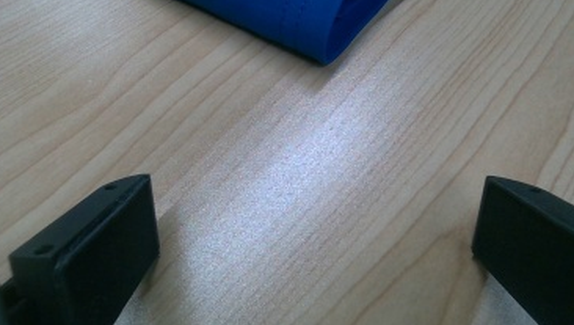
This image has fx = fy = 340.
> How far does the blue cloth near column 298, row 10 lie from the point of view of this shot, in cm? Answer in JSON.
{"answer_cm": 11.6}
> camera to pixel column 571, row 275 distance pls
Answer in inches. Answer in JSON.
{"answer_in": 2.4}
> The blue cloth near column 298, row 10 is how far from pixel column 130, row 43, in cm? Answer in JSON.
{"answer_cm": 6.9}
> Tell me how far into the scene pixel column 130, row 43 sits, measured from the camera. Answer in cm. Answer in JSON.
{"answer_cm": 13.5}
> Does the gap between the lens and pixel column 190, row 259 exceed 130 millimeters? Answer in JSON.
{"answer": false}
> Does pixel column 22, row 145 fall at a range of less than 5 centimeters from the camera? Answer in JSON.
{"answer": false}
